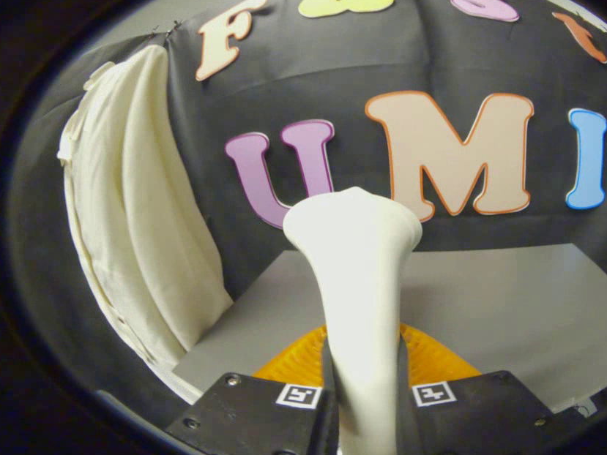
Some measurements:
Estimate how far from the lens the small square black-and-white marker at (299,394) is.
0.07m
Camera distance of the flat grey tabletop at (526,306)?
0.18m
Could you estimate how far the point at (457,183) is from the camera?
0.40m
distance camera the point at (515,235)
0.39m
